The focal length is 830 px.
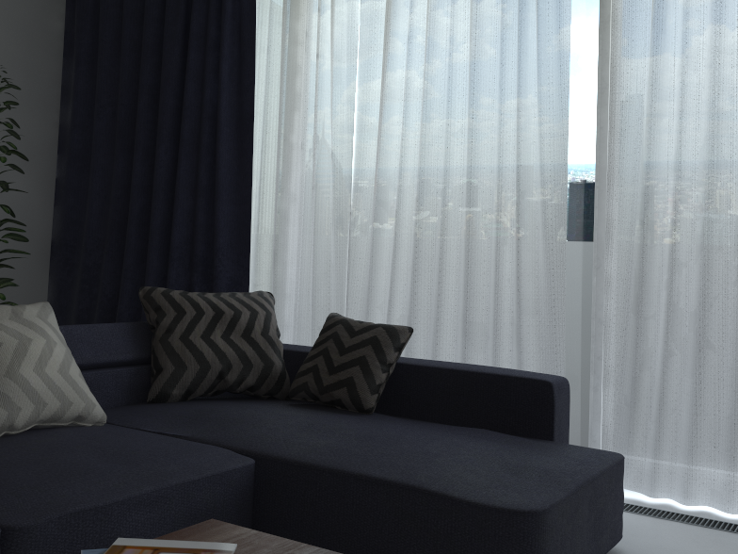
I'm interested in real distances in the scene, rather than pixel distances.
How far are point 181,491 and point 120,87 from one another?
3.33m

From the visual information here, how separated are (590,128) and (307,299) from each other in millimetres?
1650

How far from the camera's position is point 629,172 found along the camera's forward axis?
3.39 meters

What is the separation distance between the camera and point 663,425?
3290 millimetres

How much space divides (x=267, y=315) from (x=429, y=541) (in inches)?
58.8

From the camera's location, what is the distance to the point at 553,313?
358cm

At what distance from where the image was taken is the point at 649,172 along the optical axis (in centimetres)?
327

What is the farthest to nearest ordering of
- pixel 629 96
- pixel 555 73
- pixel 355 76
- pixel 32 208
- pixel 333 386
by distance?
pixel 32 208 → pixel 355 76 → pixel 555 73 → pixel 629 96 → pixel 333 386

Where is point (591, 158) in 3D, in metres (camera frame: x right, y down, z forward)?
(0.97, -0.52, 3.61)

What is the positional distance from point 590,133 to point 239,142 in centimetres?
189

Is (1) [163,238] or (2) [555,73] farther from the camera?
(1) [163,238]

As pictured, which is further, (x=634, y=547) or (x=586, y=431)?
(x=586, y=431)

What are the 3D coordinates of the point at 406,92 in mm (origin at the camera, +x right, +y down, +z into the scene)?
(180, -889, 3963)

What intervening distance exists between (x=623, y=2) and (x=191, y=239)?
2.57 m

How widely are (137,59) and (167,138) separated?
607 mm

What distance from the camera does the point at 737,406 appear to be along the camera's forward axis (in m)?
3.14

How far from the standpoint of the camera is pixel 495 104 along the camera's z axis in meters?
3.77

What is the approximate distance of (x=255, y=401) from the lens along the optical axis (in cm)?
329

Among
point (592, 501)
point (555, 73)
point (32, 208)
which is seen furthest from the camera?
point (32, 208)

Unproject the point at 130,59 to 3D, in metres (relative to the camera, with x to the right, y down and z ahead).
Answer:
(-1.43, -1.30, 4.89)

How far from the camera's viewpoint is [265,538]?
1.64 meters

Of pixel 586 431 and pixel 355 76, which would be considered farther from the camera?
pixel 355 76

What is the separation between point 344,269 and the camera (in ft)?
13.6
